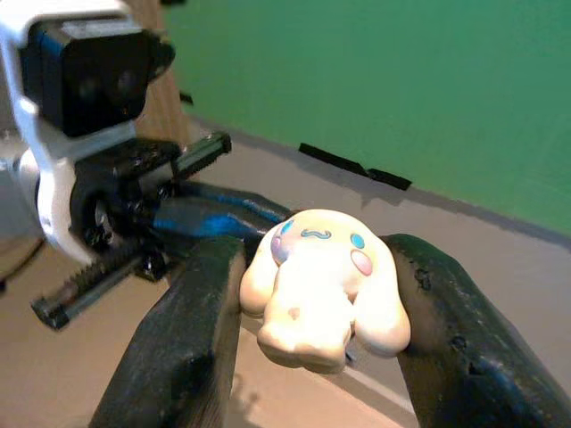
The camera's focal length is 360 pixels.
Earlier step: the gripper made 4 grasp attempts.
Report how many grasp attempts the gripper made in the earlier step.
4 attempts
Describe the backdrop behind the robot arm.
There is a plain green backdrop above a pale surface.
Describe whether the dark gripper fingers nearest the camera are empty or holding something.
They are holding a small cream cartoon figure between them.
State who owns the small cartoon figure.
Can't tell from the photo.
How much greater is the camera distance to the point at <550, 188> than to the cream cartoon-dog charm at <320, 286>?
Around 286 mm.
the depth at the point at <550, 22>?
Around 297 mm.
